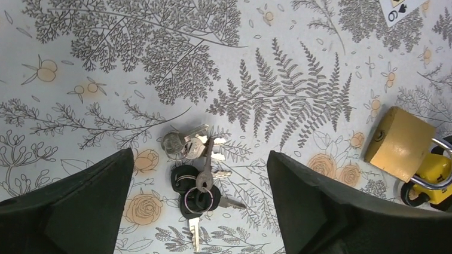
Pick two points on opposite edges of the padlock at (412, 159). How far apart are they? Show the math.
Physical size ~ 6.4 cm
Endpoints: (402, 180), (430, 125)
Size in pixels = sqrt((430 - 402)**2 + (180 - 125)**2) = 62 px
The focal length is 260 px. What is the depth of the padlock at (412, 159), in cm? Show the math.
Depth = focal length * physical size / size in pixels = 260 * 6.4 / 62 = 26.8 cm
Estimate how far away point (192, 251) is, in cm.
22.3
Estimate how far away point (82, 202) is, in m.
0.089
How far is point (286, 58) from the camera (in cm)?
23.3
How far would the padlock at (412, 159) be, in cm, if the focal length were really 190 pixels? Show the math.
Depth = focal length * physical size / size in pixels = 190 * 6.4 / 62 = 19.6 cm
